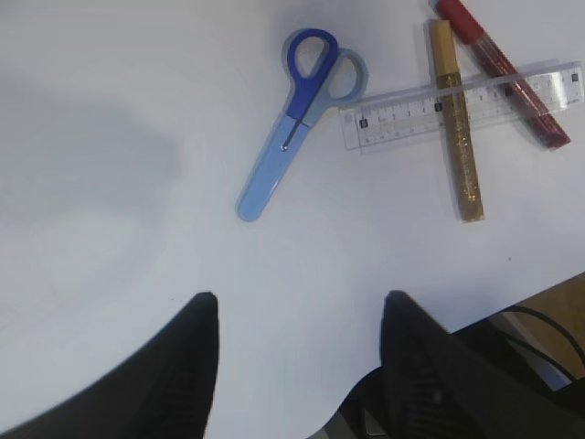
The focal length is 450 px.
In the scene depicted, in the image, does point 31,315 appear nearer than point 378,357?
Yes

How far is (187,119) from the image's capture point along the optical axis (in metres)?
0.265

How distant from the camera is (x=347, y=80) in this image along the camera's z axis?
28.1cm

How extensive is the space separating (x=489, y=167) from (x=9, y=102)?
297 millimetres

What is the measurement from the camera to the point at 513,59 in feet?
1.004

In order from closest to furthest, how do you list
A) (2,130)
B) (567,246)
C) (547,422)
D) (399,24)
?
(547,422), (2,130), (399,24), (567,246)

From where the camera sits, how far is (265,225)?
28.2cm

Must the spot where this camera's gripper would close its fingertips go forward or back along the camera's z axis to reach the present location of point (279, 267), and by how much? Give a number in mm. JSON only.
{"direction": "forward", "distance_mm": 167}

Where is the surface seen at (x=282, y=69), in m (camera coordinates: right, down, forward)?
(-0.006, -0.082, 0.273)

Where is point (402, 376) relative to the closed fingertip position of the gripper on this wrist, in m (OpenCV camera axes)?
(0.022, 0.007, -0.019)

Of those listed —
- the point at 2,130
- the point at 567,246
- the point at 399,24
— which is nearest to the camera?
the point at 2,130

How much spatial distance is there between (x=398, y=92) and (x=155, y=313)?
0.675 ft

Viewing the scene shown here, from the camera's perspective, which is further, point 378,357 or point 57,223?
point 378,357

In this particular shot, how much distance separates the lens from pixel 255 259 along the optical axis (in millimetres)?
284

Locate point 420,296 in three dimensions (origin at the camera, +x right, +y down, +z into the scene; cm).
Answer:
(8.7, 6.3, 31.0)

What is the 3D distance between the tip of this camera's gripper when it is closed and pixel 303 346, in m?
0.187

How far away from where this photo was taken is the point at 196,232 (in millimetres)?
274

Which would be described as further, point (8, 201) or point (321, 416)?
point (321, 416)

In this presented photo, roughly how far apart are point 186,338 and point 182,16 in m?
0.218

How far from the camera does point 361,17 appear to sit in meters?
0.279

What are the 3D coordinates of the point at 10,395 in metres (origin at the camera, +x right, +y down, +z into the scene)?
(-0.165, 0.112, 0.264)

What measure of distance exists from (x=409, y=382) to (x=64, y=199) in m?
0.226

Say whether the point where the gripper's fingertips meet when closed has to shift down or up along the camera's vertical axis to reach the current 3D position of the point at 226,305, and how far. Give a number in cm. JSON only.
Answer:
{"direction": "down", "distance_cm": 3.2}

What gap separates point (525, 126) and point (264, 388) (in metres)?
0.250

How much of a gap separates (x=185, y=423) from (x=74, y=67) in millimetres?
223

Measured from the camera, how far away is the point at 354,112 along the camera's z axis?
0.284m

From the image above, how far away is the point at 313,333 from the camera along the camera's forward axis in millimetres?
298
